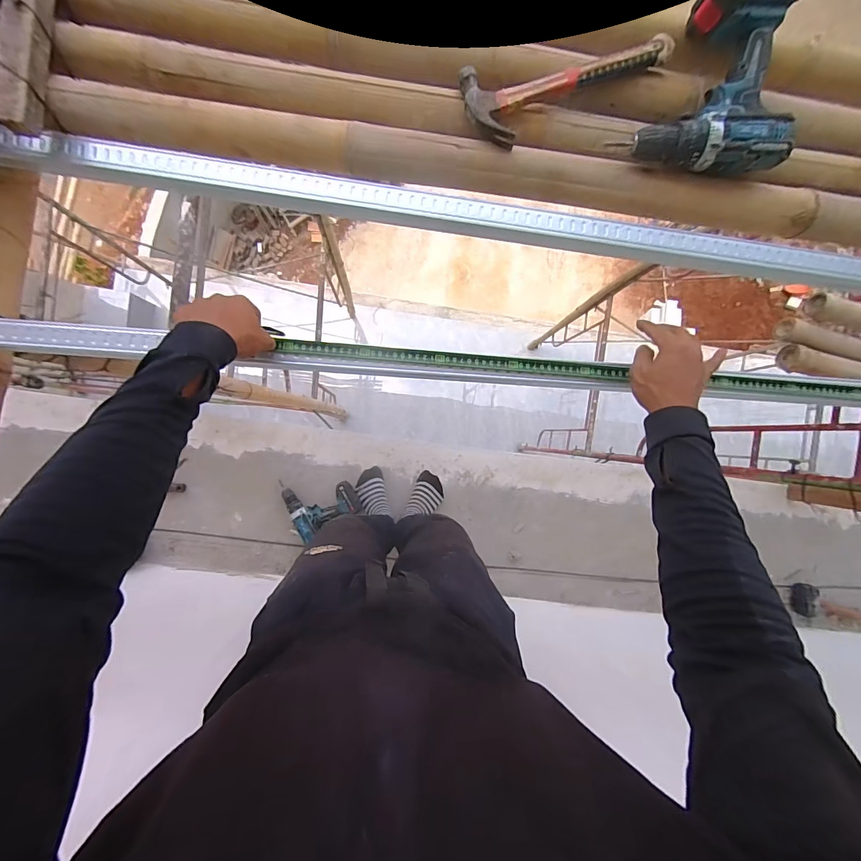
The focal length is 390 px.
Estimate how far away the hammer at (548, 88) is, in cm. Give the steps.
Edge pixels: (458, 89), (672, 54)
Actual span parallel to the image plane: about 27.9 cm
Apparent span = sqrt((672 - 458)^2 + (89 - 54)^2) = 217 px
Depth = focal length * actual span / apparent span = 390 * 27.9 / 217 = 50.1 cm
